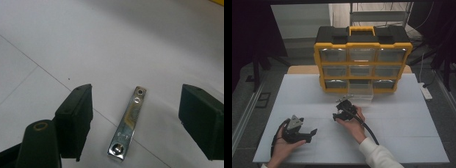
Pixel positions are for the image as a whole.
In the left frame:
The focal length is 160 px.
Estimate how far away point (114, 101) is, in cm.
13.2
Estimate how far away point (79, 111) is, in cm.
7.2
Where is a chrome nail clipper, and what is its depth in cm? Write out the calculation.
Pixel: (128, 124)
Endpoints: (115, 157), (141, 87)
Size in pixels = √((141 - 115)² + (157 - 87)²) = 75 px
Actual size ≈ 5.5 cm
Depth = focal length × actual size / size in pixels = 160 × 5.5 / 75 = 11.7 cm
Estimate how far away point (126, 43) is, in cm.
15.1
